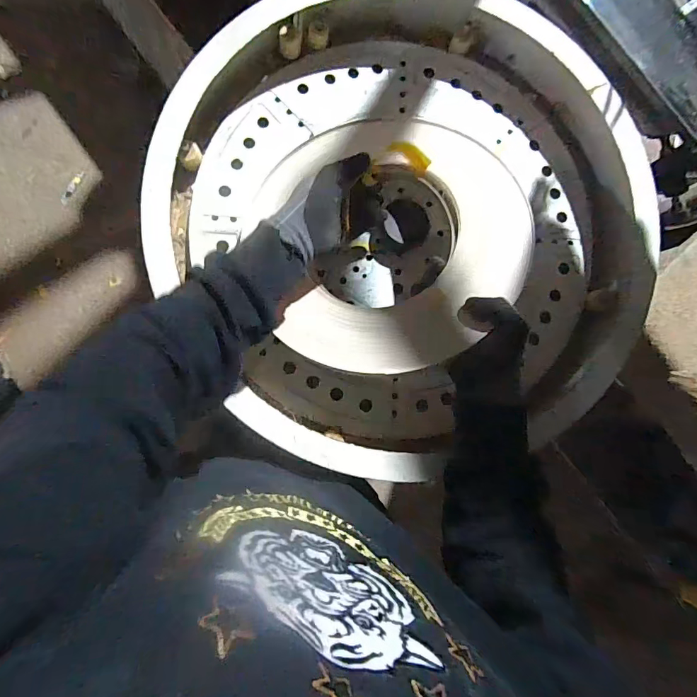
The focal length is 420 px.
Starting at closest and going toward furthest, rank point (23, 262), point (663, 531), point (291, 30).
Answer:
point (291, 30) < point (23, 262) < point (663, 531)

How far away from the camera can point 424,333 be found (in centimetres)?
49.0

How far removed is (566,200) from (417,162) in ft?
0.896

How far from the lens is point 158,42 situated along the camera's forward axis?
108.2cm

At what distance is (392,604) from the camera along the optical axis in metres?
0.275

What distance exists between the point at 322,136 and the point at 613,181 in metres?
0.408

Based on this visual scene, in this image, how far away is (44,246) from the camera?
4.544ft

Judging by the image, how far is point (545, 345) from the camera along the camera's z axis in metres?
0.637

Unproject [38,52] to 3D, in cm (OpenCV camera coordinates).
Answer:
(-108.4, -103.6, 139.3)

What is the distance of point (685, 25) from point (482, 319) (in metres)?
0.647

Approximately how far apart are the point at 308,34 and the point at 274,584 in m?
0.670

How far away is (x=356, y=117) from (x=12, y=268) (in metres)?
1.362

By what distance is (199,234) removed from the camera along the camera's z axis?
0.562m

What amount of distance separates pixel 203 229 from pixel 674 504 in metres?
1.819

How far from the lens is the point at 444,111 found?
624mm

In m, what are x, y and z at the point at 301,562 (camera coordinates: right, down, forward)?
(-0.032, 0.142, 0.284)

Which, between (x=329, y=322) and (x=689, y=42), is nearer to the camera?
(x=329, y=322)

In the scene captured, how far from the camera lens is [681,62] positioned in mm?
669

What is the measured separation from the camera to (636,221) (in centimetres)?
57.4

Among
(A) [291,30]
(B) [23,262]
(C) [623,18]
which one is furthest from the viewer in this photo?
(B) [23,262]

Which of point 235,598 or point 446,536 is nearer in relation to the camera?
point 235,598

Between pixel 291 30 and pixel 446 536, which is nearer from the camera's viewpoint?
pixel 446 536

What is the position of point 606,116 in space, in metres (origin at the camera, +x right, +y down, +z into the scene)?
(0.343, -0.311, 0.567)
